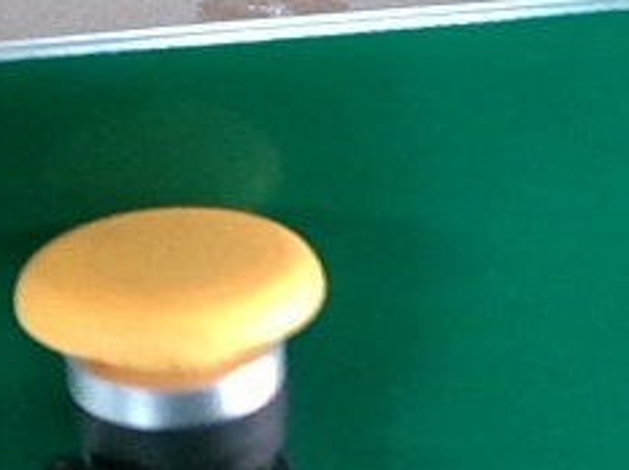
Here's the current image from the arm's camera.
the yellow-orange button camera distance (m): 0.13
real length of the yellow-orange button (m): 0.04
